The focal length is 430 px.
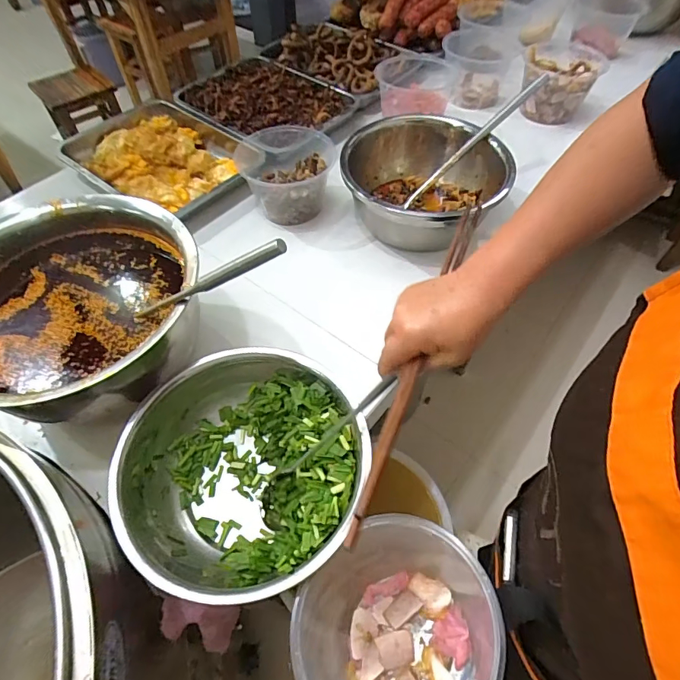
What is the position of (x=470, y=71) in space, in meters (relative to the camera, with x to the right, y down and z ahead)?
(0.306, -0.630, 1.017)

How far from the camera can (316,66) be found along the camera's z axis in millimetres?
1054

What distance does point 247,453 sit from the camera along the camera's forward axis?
0.525 m

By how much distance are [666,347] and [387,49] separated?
1145mm

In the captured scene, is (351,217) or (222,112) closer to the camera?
(351,217)

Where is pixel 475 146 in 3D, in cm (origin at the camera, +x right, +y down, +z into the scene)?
(23.1, -33.1, 74.1)

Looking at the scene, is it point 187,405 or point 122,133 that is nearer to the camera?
point 187,405

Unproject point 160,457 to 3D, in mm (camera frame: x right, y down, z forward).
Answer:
(-207, 135, 500)

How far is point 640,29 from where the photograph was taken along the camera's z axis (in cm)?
117.4

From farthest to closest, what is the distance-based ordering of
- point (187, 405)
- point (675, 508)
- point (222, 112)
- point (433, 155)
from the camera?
1. point (222, 112)
2. point (433, 155)
3. point (187, 405)
4. point (675, 508)

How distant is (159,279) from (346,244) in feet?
1.059

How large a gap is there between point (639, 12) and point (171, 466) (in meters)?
1.546

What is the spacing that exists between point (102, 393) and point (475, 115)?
0.969 metres

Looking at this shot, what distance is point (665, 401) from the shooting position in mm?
200

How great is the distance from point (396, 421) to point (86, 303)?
16.16 inches

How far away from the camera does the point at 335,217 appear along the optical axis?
77.5 centimetres

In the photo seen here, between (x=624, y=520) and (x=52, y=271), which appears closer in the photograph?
(x=624, y=520)

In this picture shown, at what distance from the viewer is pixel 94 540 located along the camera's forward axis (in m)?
0.451

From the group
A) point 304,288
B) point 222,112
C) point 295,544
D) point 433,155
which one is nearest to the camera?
point 295,544

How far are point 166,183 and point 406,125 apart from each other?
1.519ft

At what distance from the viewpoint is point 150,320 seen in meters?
0.513

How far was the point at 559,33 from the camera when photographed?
1113 mm

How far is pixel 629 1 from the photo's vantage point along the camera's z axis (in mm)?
1148
